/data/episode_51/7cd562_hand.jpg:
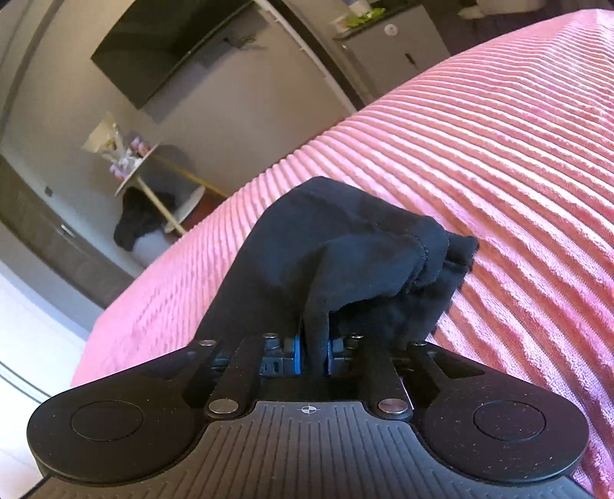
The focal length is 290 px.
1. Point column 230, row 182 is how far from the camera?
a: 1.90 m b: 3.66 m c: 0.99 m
a: 1.90 m
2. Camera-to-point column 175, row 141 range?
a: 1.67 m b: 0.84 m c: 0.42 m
a: 1.67 m
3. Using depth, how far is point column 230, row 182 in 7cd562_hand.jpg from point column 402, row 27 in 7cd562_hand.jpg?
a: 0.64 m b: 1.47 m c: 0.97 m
b: 1.47 m
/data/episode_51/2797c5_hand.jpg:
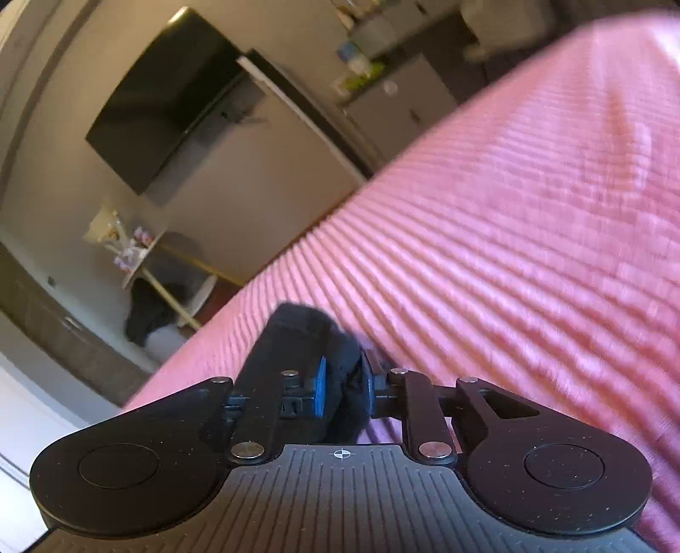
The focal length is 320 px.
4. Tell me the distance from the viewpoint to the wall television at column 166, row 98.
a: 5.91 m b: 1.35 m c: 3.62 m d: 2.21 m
b: 1.35 m
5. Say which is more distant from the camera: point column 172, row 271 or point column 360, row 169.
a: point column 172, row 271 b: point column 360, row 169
a: point column 172, row 271
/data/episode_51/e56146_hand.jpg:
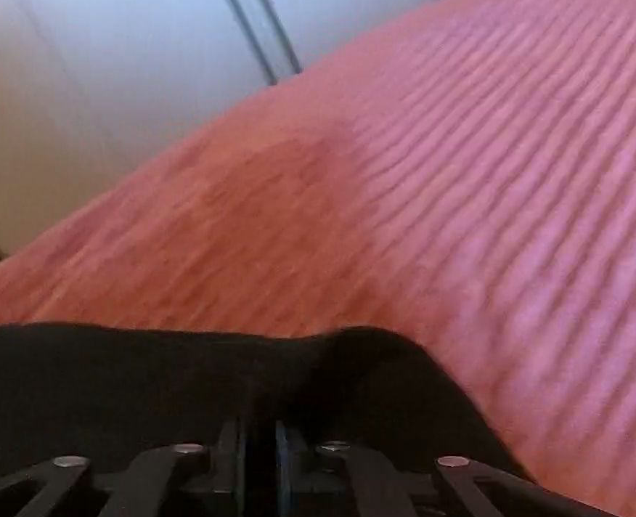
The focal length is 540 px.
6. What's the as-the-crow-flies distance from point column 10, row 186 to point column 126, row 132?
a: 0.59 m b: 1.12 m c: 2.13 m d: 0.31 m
d: 0.31 m
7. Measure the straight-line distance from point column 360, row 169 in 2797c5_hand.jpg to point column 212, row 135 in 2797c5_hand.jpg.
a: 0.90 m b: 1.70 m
a: 0.90 m
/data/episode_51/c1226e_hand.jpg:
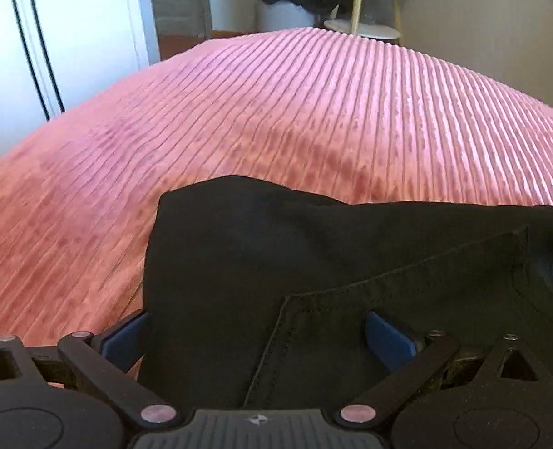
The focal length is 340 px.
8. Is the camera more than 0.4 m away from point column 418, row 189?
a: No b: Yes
a: No
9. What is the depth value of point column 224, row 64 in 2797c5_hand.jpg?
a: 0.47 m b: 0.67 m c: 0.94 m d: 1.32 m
d: 1.32 m
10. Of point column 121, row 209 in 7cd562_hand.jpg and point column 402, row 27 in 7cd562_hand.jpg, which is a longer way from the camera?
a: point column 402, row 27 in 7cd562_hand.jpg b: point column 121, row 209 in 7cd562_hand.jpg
b: point column 121, row 209 in 7cd562_hand.jpg
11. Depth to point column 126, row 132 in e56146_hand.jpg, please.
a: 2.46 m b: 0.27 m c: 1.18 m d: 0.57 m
c: 1.18 m
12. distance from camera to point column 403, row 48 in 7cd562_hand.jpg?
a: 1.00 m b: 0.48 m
a: 1.00 m
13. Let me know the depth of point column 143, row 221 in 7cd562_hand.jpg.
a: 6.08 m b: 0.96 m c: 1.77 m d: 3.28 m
c: 1.77 m
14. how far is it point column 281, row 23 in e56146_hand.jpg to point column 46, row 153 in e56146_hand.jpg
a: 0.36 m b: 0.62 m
b: 0.62 m
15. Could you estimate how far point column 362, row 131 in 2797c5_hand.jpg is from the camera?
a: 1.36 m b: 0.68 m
a: 1.36 m
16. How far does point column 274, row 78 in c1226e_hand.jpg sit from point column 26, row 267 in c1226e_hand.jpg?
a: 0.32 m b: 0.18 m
a: 0.32 m
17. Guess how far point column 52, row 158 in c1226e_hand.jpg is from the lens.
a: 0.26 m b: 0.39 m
a: 0.26 m
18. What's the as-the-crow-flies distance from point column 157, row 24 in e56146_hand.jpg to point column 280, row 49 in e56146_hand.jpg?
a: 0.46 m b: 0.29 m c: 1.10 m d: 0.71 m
b: 0.29 m
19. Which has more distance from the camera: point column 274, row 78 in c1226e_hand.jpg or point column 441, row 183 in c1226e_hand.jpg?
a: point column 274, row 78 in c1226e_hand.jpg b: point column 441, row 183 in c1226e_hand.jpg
a: point column 274, row 78 in c1226e_hand.jpg
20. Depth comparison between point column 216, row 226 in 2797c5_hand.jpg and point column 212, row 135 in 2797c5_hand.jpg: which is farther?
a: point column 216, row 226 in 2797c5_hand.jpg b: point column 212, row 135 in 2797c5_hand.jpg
a: point column 216, row 226 in 2797c5_hand.jpg
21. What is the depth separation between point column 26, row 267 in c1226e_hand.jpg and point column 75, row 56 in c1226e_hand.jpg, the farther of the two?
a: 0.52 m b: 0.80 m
b: 0.80 m
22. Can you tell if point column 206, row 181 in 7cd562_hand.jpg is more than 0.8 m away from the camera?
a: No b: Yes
b: Yes
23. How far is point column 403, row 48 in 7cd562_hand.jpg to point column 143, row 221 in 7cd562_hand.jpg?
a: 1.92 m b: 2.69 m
a: 1.92 m
